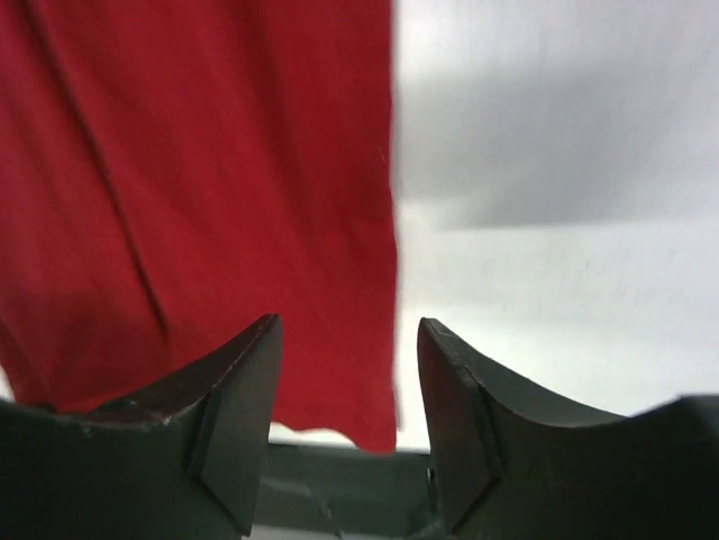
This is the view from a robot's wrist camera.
**Question:** Is the camera closer to the red shirt at pixel [225, 168] than to the surface at [209, 510]?
**Answer:** no

**Question:** Compared with the surface at [185, 201], is the surface at [625, 19] closer to the camera?
**Answer:** yes

**Question:** If I'm looking through this camera, how far away is the surface at [235, 119]? [cm] Answer in a sentence.
**Answer:** It's about 15.9 cm away.

**Question:** How far does the camera sit from the surface at [471, 215]? [cm] Tell me briefly.
**Answer:** Roughly 17.2 cm.

